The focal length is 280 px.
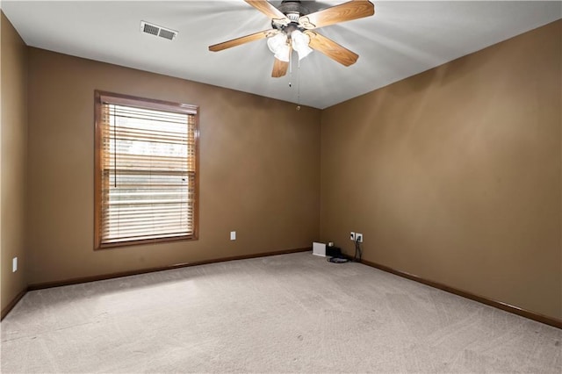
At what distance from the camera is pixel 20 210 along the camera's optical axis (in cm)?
268

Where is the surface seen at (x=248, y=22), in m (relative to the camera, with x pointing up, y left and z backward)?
(1.40, 0.28, -2.38)

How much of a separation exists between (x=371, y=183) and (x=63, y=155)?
3.76 metres

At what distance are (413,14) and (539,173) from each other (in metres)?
1.71

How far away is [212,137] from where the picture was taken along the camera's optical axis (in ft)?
12.8

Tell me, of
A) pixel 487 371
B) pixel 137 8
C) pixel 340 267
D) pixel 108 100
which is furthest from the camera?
pixel 340 267

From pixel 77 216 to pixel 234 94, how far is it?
249 centimetres

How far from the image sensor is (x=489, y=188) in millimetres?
2707

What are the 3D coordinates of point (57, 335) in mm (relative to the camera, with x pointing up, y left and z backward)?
(-1090, 1637, -2057)

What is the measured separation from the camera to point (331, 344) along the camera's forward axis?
199 centimetres

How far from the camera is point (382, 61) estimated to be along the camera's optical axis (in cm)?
306

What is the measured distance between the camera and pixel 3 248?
232 cm

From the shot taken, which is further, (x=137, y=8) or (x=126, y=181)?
(x=126, y=181)

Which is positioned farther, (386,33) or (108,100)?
(108,100)

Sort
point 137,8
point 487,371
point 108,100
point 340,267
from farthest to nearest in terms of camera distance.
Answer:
point 340,267, point 108,100, point 137,8, point 487,371

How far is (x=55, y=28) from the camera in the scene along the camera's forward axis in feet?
8.22

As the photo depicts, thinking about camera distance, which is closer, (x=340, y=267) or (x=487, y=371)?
(x=487, y=371)

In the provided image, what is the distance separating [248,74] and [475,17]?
2296 millimetres

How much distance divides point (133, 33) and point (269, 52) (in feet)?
4.15

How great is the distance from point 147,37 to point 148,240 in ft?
7.45

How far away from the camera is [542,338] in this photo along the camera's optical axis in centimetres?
209

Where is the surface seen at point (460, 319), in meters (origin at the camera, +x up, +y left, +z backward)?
(-1.12, -1.52, -2.38)

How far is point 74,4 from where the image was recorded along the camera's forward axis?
7.13 ft
